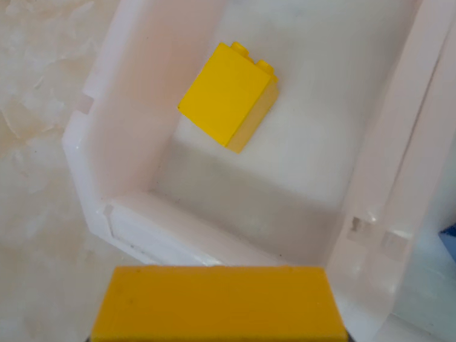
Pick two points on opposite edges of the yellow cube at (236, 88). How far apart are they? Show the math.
True span: about 4.0 cm
Edges: (206, 134), (255, 60)
Span in pixels = sqrt((255 - 206)^2 + (134 - 60)^2) = 89 px
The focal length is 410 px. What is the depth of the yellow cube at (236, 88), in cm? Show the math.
Distance = focal length * true span / span in pixels = 410 * 4.0 / 89 = 18.4 cm
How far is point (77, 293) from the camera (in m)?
0.236
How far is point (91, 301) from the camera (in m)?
0.233
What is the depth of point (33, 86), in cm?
27.1
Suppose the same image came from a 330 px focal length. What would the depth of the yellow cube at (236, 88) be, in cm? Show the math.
Distance = focal length * true span / span in pixels = 330 * 4.0 / 89 = 14.8 cm
